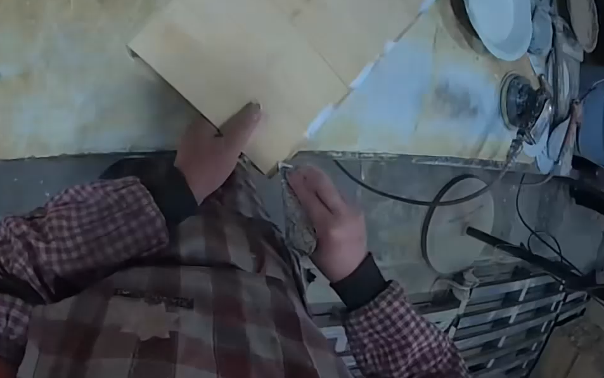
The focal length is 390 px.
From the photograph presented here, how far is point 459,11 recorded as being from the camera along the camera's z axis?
59.2 centimetres

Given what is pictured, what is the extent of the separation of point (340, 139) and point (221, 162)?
0.248 metres

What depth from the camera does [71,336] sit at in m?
0.181

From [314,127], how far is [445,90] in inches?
12.82

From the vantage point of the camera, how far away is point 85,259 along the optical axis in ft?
0.860

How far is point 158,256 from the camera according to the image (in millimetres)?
335

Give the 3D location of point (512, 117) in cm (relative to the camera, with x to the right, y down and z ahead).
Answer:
(41.1, -13.7, 65.8)

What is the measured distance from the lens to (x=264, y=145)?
375mm

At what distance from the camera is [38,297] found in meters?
0.243

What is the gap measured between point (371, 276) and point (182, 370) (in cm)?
24.9

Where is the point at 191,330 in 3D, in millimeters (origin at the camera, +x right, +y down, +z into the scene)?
(-67, 89, 225)

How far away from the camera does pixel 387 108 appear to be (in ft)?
1.872

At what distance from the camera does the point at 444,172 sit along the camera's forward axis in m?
1.463

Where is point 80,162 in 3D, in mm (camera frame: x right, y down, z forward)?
(-625, -85, 985)

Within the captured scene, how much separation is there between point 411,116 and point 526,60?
1.153ft

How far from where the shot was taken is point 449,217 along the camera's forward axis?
1.531 m

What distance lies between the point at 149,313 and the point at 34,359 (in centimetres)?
8.2

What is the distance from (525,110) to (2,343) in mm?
804
